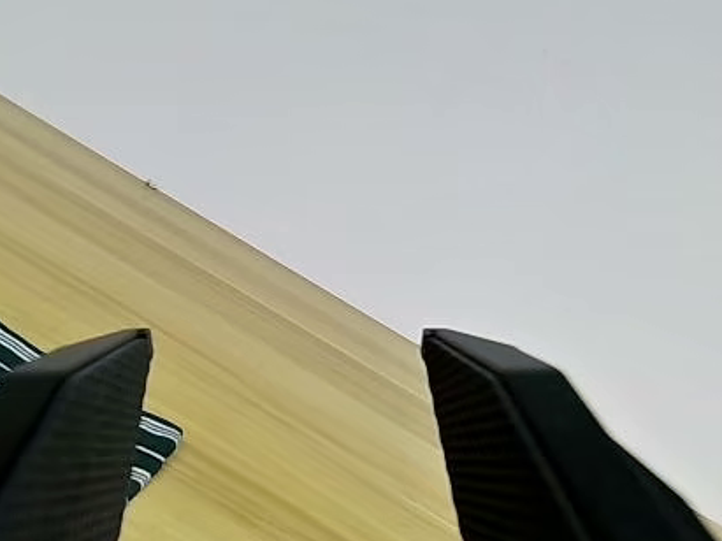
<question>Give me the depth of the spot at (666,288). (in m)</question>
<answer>0.72 meters.</answer>
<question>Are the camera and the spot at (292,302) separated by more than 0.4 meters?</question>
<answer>Yes.</answer>
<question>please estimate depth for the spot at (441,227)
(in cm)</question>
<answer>72 centimeters.</answer>
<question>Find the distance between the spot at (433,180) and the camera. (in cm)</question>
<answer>71 centimeters.</answer>
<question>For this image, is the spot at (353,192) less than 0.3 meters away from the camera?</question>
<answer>No.</answer>
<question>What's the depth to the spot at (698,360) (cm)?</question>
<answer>73 centimeters.</answer>
